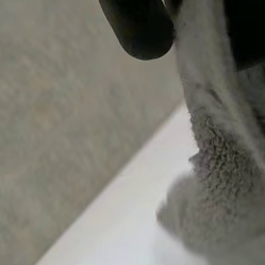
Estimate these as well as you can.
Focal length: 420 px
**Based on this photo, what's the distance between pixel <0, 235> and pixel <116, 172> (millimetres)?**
Roughly 203mm

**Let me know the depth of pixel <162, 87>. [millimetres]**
Roughly 693mm

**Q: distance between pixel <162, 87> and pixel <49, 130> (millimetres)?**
Roughly 195mm

